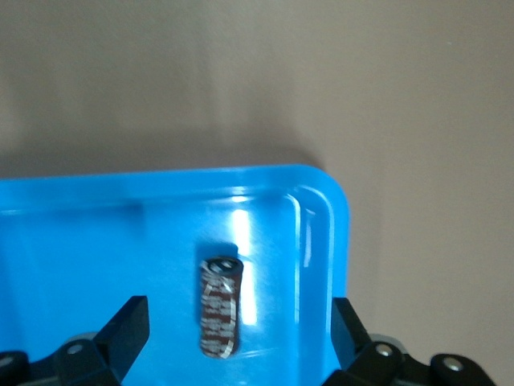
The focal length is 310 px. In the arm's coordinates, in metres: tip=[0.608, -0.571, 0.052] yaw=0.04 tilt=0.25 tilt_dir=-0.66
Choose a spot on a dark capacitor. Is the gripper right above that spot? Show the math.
Dark capacitor: at (219, 305)
Where the gripper would land: (233, 285)
Gap right in the picture ≈ -0.010 m
Gap up in the picture ≈ -0.013 m
Picture right, in the arm's axes = (cos(yaw), sin(yaw)) = (cos(0.04), sin(0.04)) = (0.999, 0.040)
Picture up, in the arm's axes = (-sin(yaw), cos(yaw)) = (-0.040, 0.999)
Move = gap right × picture right + gap up × picture up = -0.010 × (0.999, 0.040) + (-0.013) × (-0.040, 0.999) = (-0.009, -0.013) m
Goal = tip + move = (0.608, -0.571) + (-0.009, -0.013) = (0.599, -0.584) m
Distance to move = √((-0.009)² + (-0.013)²) = 0.016 m
Lined up (within 0.02 m)? 0.016 < 0.02, so yes
